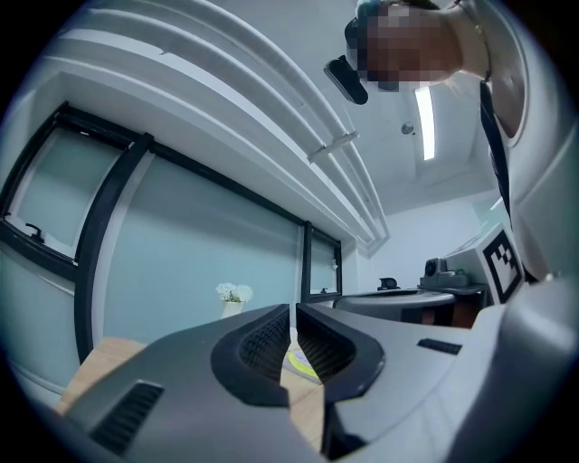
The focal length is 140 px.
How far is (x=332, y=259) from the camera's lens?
206.7cm

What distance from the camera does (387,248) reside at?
7.918 feet

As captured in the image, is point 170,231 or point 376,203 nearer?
point 170,231

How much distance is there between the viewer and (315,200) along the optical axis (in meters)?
1.33

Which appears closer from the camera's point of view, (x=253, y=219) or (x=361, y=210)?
(x=253, y=219)

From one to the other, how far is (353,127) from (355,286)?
242.8cm

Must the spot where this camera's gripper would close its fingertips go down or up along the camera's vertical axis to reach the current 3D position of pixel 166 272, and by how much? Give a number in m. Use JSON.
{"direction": "down", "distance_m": 0.176}

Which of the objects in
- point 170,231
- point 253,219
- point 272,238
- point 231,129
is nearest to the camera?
point 170,231

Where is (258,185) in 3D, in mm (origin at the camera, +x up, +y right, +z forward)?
(386, -262, 1053)

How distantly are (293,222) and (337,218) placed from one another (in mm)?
595

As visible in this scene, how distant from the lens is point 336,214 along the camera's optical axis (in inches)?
71.08

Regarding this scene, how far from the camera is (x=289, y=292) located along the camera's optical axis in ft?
4.20

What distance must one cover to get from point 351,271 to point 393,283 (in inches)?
26.28

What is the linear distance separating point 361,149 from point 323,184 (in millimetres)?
1546

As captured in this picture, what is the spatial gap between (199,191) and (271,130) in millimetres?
672

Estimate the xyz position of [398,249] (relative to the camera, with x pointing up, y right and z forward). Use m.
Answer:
(-0.314, 2.126, 2.256)

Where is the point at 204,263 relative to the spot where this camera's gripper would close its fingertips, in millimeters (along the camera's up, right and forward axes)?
(-146, -573, 679)

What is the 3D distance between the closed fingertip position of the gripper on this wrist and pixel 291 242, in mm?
1351

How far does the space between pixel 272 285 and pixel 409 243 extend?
104.46 inches

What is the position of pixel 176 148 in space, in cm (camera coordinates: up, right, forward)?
(56.8, -76.2, 66.4)

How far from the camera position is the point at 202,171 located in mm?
826

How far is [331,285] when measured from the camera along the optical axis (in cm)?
188.8

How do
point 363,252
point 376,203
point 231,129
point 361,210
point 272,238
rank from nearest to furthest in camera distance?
point 231,129 → point 272,238 → point 376,203 → point 361,210 → point 363,252

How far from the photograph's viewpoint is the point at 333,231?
72.39 inches

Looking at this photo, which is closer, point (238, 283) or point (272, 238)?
point (238, 283)

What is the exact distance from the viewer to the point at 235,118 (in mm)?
705

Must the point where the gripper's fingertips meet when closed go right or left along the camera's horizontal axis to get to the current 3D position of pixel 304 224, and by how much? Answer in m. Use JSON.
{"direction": "right", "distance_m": 0.157}
